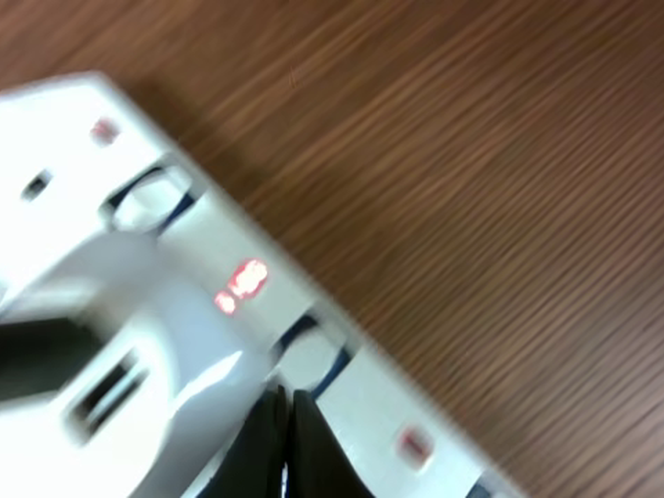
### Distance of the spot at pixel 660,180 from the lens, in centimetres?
It's roughly 13.5 centimetres from the lens.

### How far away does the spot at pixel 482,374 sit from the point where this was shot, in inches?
Roughly 5.0 inches.

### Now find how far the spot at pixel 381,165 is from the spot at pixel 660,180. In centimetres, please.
The distance is about 7.8 centimetres.

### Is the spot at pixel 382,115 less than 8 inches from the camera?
Yes.

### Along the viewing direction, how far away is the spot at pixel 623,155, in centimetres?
I'd estimate 13.6 centimetres.

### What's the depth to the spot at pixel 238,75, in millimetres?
About 137 millimetres.

